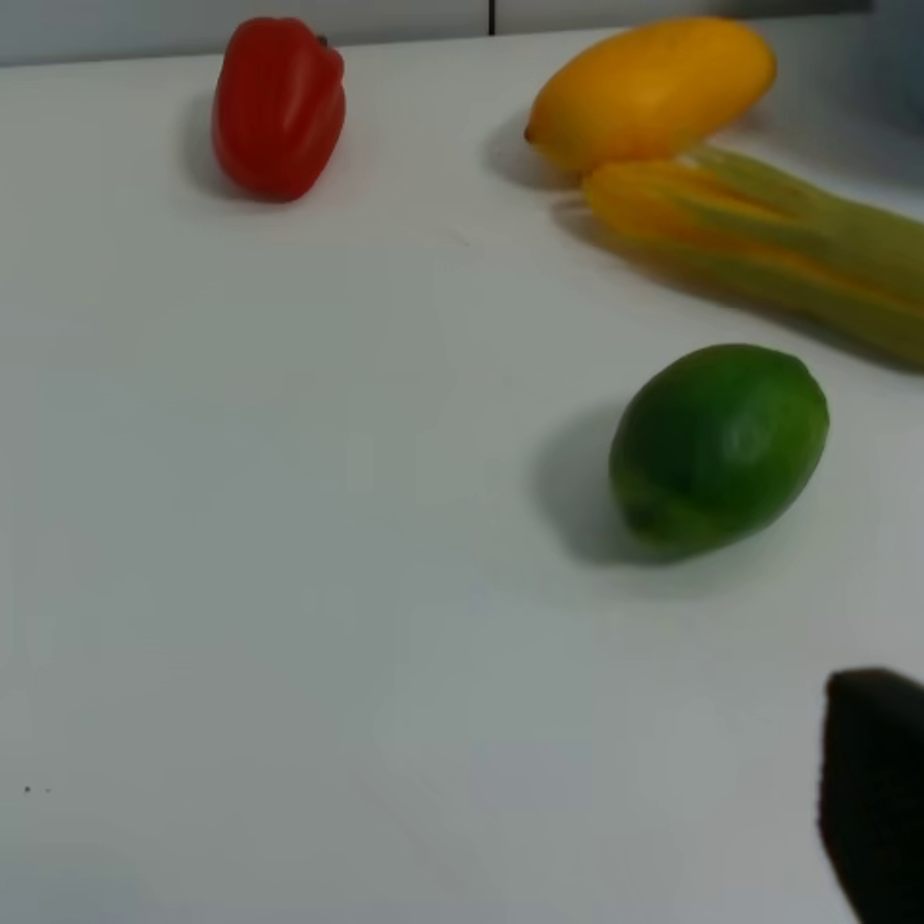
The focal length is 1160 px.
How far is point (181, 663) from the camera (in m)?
0.412
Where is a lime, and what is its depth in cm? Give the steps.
Position in the image: (720, 441)
Endpoints: (616, 495), (821, 393)
Span in pixels = √((821 − 616)² + (495 − 393)²) = 229 px
Real span ≈ 7.7 cm
Depth = focal length × real span / span in pixels = 1160 × 7.7 / 229 = 39.0 cm
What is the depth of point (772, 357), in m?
0.408
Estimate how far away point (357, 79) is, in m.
0.626
